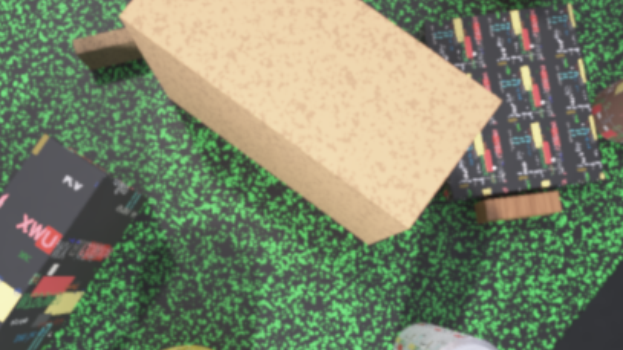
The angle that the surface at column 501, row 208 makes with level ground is 0 degrees.
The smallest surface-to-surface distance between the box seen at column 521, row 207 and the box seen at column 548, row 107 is 0.5cm.
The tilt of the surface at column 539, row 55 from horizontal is 0 degrees.
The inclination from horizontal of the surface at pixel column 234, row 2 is 0 degrees.
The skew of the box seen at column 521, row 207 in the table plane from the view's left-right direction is 8 degrees.
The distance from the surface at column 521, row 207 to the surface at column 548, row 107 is 9.4cm.
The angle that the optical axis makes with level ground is 79 degrees.
